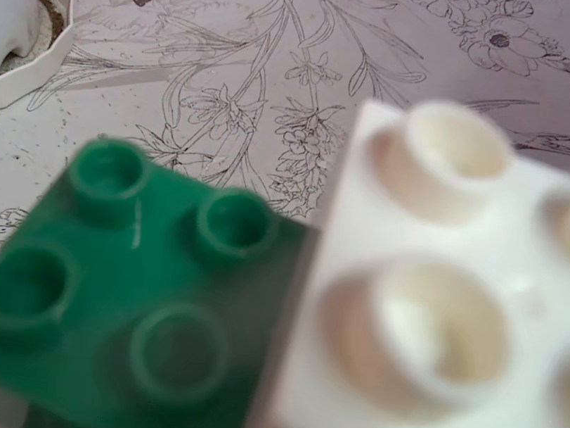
Question: Report the depth value at the surface at (535, 234). (Unit: millimetres) Leave out the unit.
Answer: 48

Question: Report the depth value at the surface at (567, 162). (Unit: millimetres) Leave out the unit.
Answer: 327

Question: Report the depth value at the surface at (83, 122). (Unit: millimetres) Leave out the unit.
Answer: 249

Question: Report the depth value at the surface at (138, 70). (Unit: millimetres) Leave out the unit.
Answer: 283

Question: Report the depth value at the surface at (309, 79). (Unit: millimetres) Leave out the unit.
Answer: 318

Question: Report the depth value at the surface at (502, 252). (Unit: millimetres) Leave out the unit.
Answer: 46

Question: Not the pixel distance, the real one: how far is the surface at (502, 252) from the surface at (83, 122)? (Unit: millimetres) Leave out the unit.
Answer: 245

Question: How far back from the lens is the surface at (55, 73)? (Unit: millimetres) Leave out the unit.
Answer: 265

